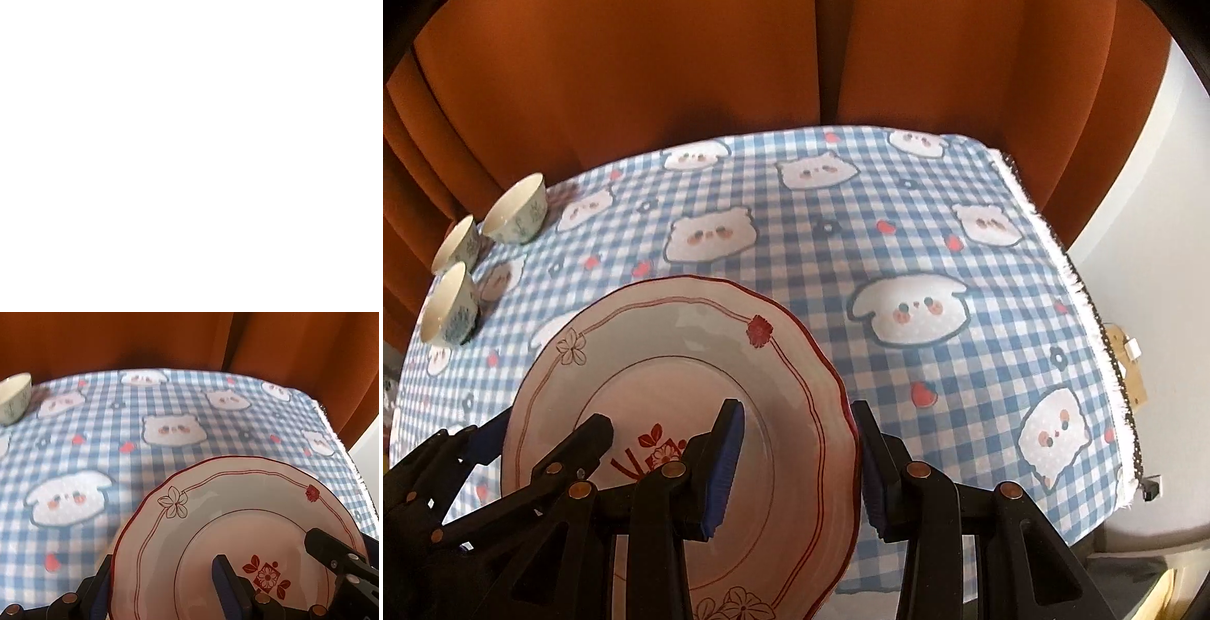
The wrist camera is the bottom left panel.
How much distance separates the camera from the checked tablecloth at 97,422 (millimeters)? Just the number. 311
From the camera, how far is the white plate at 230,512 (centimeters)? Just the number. 14
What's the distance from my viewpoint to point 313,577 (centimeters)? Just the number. 11
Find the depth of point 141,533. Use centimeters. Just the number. 11
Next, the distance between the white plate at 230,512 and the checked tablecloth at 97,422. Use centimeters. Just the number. 27
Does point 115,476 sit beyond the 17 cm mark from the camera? Yes.
